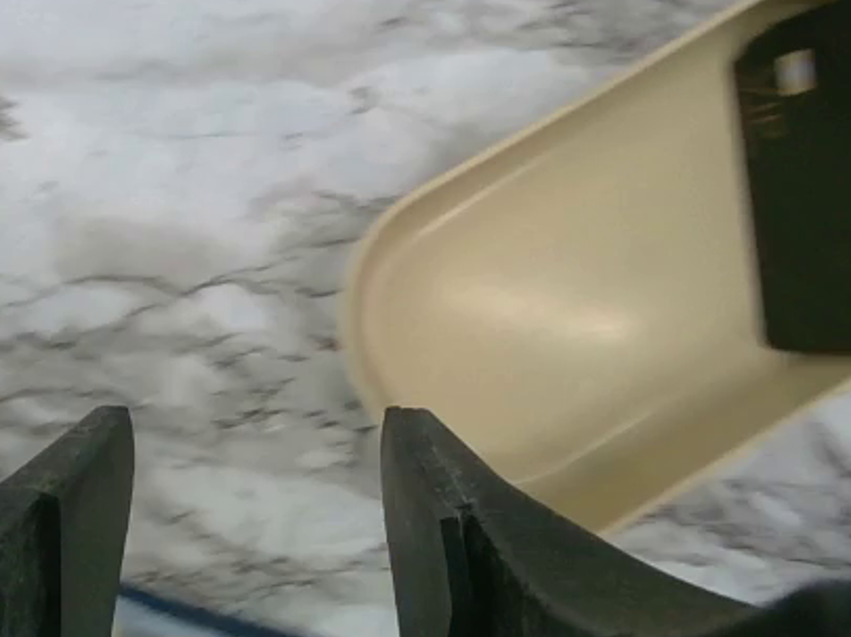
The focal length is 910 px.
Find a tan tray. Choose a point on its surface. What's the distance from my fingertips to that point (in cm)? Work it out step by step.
Where the fingertips would meet: pixel (259, 425), depth ≈ 14.9 cm
Tan tray: pixel (551, 297), depth ≈ 27.5 cm
Ahead = object depth − fingertip depth = 27.5 − 14.9 = 12.6 cm
Right of the fingertips ≈ 8.2 cm
Down from the fingertips ≈ -2.3 cm
Total distance = √(ahead² + right² + down²) = √(12.6² + 8.2² + (-2.3)²) = 15.2 cm
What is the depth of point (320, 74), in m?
0.274
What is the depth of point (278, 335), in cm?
27.5
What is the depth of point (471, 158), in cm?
25.8
